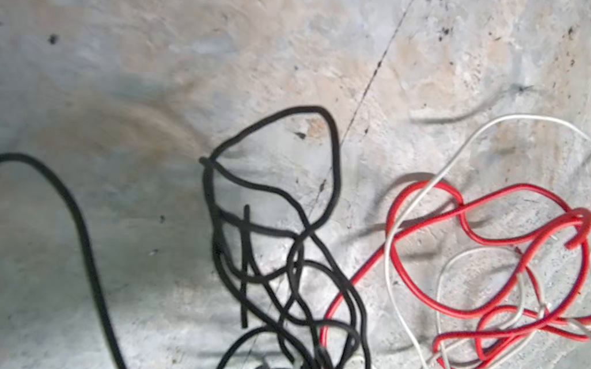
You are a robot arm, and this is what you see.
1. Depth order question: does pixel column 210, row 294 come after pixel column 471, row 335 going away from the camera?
no
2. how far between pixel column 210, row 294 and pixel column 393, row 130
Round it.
Approximately 8 cm.
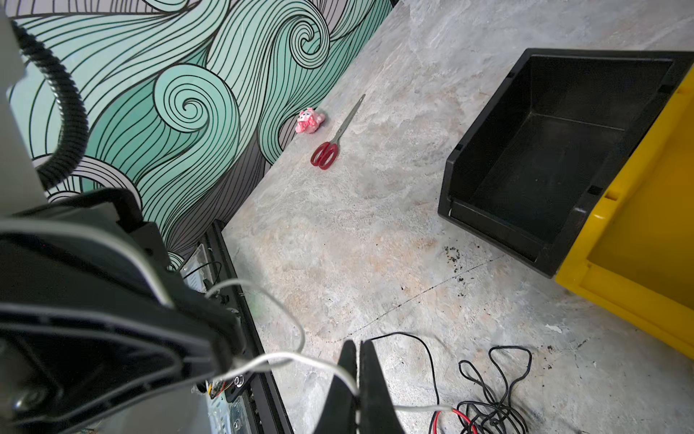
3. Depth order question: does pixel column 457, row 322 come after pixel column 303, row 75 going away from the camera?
no
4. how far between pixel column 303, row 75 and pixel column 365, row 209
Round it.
Approximately 41 cm.
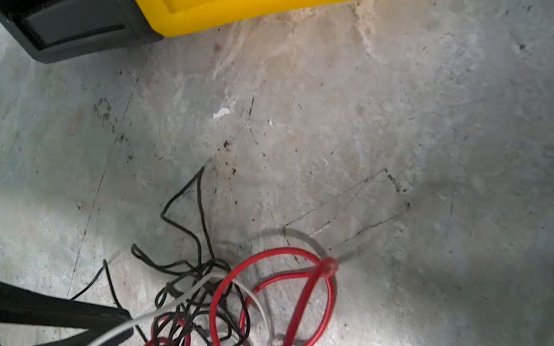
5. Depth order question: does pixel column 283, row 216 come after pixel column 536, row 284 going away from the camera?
yes
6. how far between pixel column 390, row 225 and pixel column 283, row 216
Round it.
Approximately 5 cm.
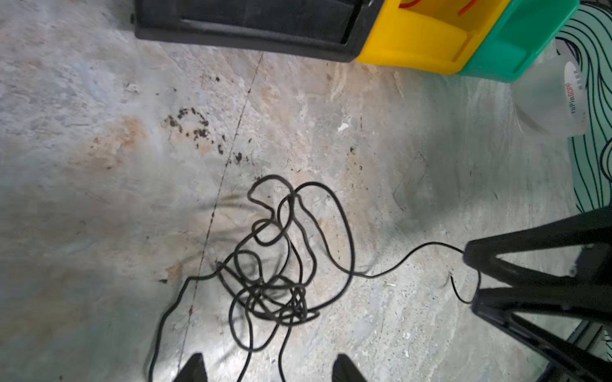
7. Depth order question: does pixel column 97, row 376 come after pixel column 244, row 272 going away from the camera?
no
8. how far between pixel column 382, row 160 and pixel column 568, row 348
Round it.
Approximately 14 cm.
